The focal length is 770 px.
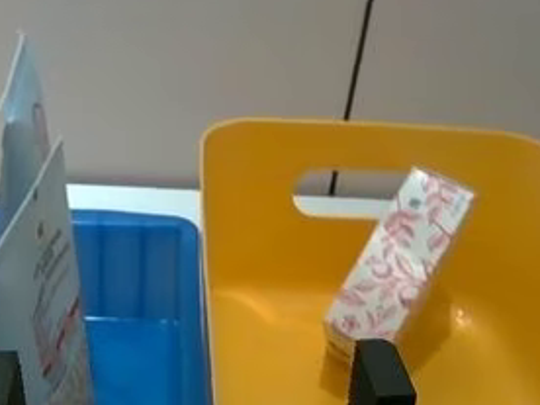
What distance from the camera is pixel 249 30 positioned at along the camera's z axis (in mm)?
541

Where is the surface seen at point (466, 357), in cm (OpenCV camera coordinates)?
(11.5, 9.2, 46.6)

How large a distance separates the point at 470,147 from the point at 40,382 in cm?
29.6

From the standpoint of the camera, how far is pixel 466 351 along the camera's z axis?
471 millimetres

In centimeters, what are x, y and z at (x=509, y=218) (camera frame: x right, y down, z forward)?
(13.5, 1.0, 46.4)

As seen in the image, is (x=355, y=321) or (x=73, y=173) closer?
(x=355, y=321)

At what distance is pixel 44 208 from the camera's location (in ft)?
0.75

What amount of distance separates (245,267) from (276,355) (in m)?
0.06

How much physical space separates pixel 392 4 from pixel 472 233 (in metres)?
0.17

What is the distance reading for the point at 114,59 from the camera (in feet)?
1.77

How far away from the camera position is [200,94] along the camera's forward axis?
1.843 ft

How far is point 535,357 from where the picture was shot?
0.44 metres

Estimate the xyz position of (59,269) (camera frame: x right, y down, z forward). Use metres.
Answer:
(-0.067, 0.021, 0.240)

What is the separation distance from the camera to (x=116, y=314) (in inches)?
17.45

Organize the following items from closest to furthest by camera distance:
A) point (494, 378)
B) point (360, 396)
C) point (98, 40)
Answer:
1. point (360, 396)
2. point (494, 378)
3. point (98, 40)

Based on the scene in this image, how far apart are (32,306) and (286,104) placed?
37.9 centimetres

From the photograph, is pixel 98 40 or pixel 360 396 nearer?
pixel 360 396

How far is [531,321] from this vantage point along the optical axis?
44.9 cm

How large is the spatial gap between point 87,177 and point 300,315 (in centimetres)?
21.5

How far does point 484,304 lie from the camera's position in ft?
1.59

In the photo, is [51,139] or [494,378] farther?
[51,139]

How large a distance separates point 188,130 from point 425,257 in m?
0.23

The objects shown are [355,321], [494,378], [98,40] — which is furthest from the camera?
[98,40]
